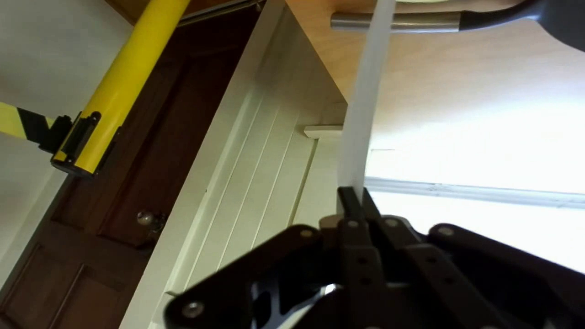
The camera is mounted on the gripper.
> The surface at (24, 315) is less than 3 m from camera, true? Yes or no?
Yes
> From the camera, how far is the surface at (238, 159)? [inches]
40 in
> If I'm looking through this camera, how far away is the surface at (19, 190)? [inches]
63 in
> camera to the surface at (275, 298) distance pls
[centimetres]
11 cm
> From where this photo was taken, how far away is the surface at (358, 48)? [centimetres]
47 cm
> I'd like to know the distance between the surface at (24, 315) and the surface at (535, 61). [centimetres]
200 cm
